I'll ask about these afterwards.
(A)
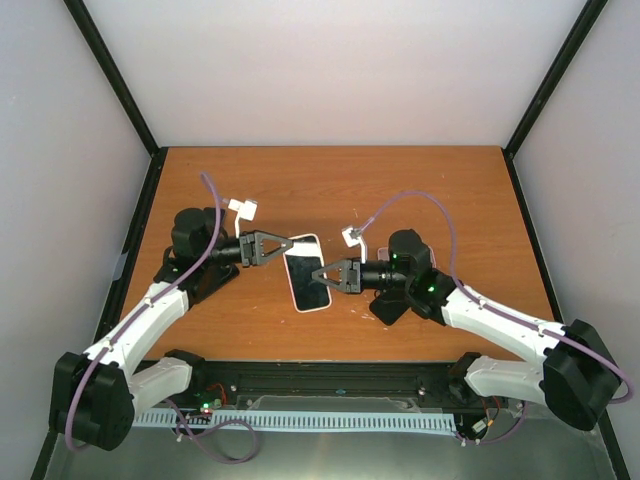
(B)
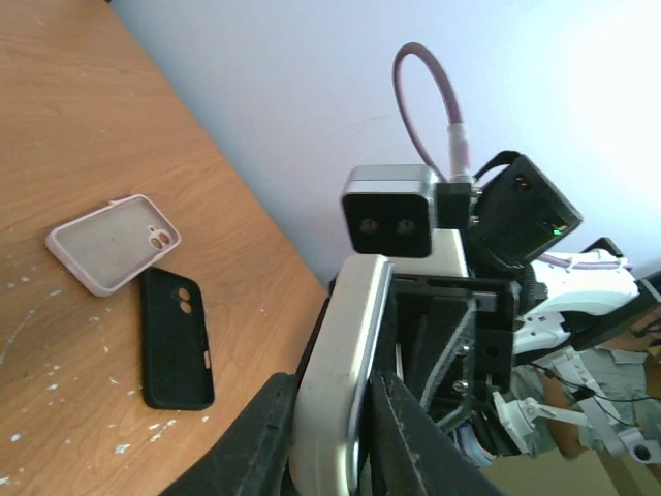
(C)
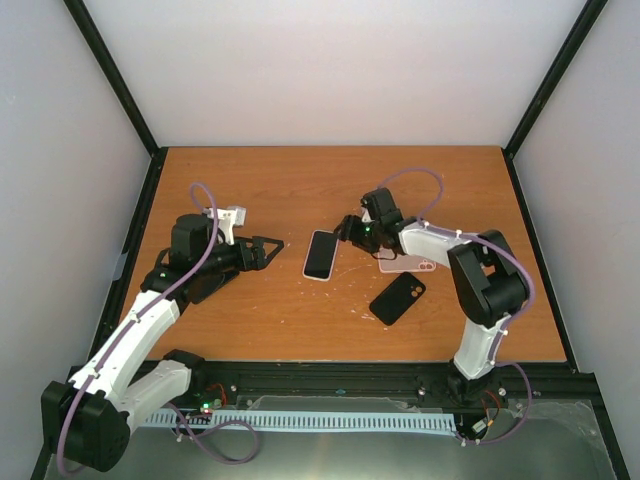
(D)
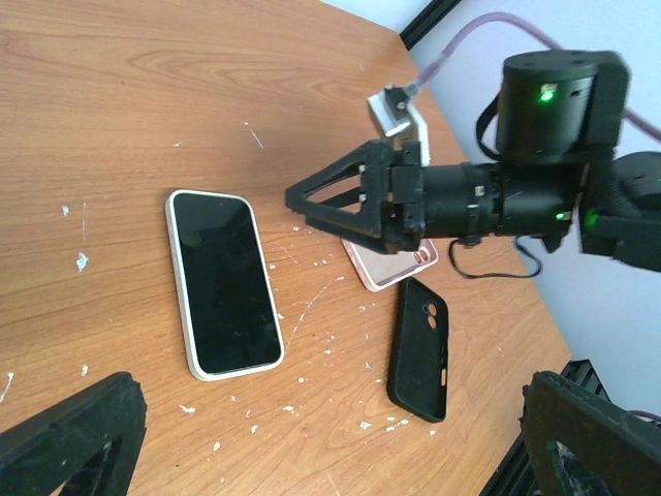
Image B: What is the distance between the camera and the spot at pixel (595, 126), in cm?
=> 65.7
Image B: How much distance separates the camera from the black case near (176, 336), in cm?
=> 41.9
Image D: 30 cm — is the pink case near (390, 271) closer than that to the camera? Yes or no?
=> no
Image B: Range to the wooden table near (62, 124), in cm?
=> 44.9
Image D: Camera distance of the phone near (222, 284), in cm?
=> 31.1
